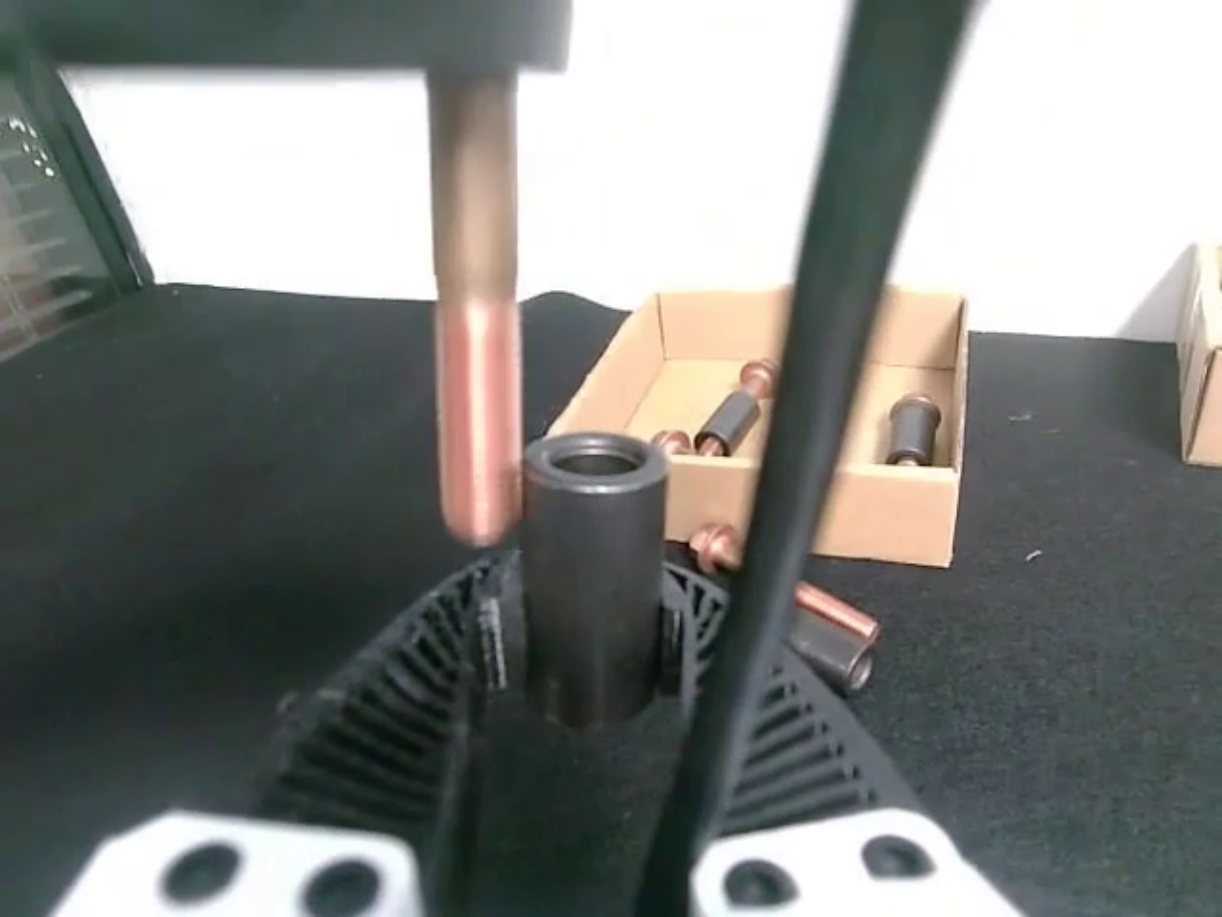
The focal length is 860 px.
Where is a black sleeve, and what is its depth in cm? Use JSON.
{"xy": [592, 564], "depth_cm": 10.7}
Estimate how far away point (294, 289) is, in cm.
60.4
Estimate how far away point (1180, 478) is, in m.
0.314
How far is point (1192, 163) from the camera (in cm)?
35.0
